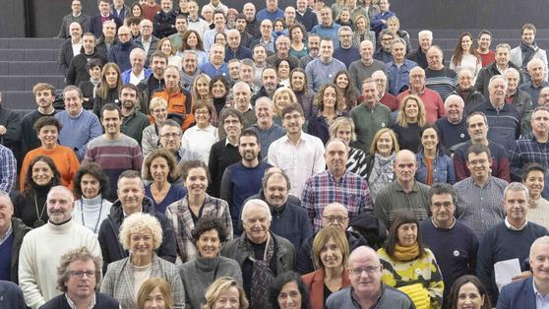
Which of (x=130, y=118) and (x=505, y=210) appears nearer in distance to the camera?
(x=505, y=210)

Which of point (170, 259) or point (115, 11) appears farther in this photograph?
point (115, 11)

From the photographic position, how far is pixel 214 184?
220 inches

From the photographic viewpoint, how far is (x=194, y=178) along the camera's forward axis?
4.49 m

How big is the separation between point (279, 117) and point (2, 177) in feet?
6.22

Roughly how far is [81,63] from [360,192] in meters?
3.82

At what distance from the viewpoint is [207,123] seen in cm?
597

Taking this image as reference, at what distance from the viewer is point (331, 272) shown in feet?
12.8

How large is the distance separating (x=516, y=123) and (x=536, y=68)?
0.77 meters

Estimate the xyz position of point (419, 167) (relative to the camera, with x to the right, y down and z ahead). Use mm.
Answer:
(878, 81, 5334)

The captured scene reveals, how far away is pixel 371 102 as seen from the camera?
615 cm

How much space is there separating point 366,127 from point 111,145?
5.70 feet

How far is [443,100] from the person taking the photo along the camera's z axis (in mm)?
7024

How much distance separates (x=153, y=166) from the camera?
15.8ft

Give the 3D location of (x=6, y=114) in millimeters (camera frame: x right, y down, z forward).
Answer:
(-1889, -278, 6319)

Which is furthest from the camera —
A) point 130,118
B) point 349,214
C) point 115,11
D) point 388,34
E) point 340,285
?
point 115,11

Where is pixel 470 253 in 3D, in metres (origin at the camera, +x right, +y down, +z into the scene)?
(0.98, 0.49, 4.39)

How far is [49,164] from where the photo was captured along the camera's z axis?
16.2 feet

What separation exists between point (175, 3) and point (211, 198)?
9.42 meters

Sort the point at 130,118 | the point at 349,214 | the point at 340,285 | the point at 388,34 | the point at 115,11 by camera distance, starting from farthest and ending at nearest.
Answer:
the point at 115,11
the point at 388,34
the point at 130,118
the point at 349,214
the point at 340,285

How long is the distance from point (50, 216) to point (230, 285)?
1.15 m

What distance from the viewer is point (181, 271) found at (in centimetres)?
398

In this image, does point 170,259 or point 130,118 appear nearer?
point 170,259
